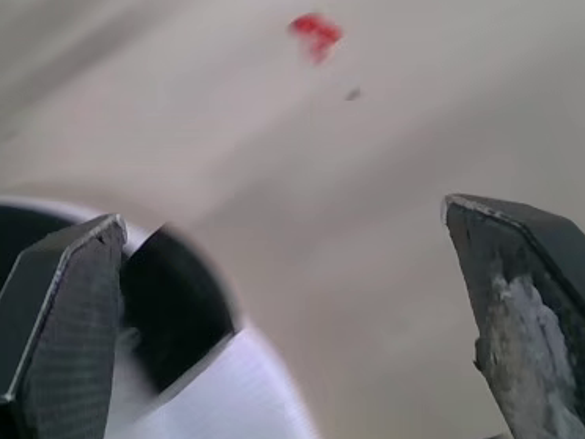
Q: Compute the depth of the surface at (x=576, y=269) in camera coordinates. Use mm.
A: 74 mm
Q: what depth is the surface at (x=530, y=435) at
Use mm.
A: 82 mm
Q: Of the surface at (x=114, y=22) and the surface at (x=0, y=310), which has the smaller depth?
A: the surface at (x=0, y=310)
